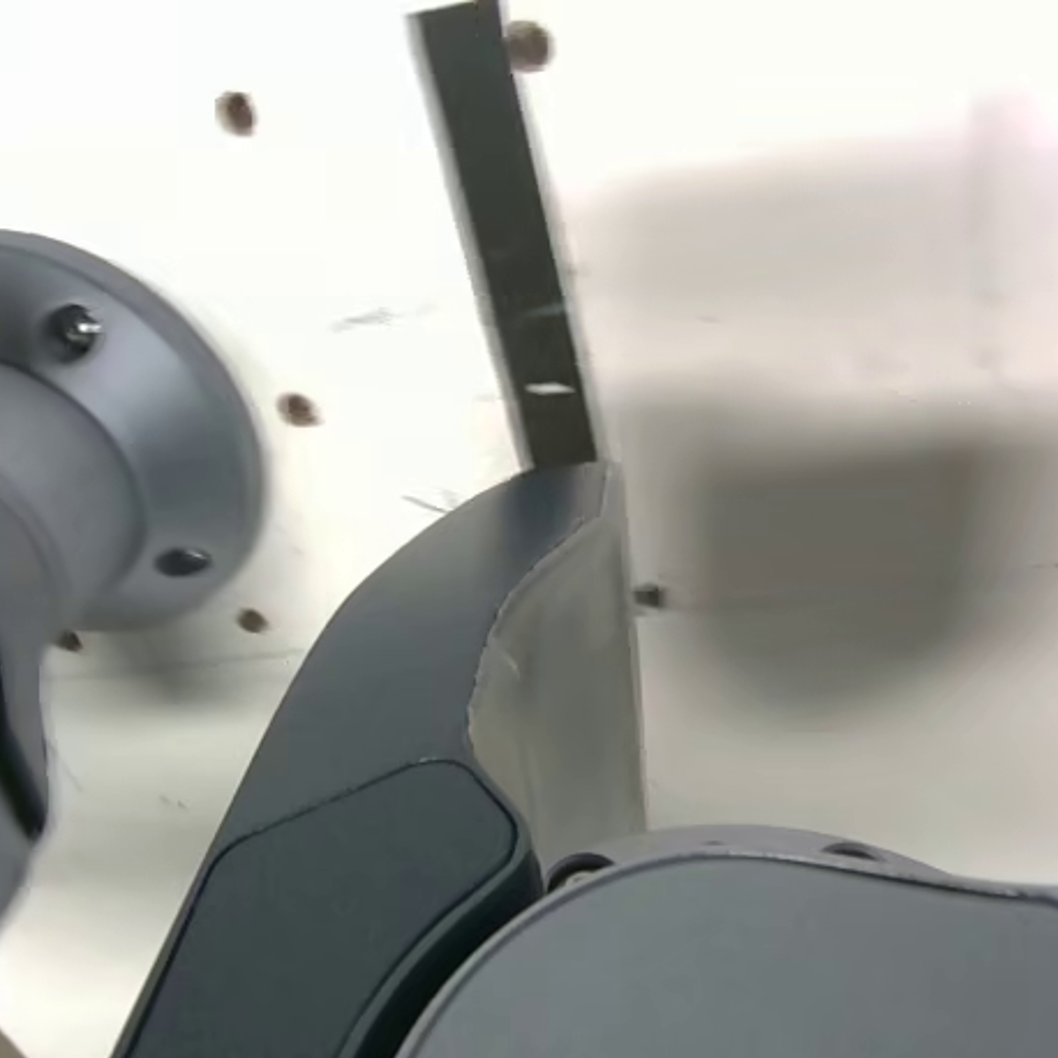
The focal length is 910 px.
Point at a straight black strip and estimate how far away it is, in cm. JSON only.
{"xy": [470, 79], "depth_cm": 18.4}
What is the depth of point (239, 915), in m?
0.066
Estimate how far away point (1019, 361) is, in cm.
21.0
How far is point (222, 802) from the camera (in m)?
0.300
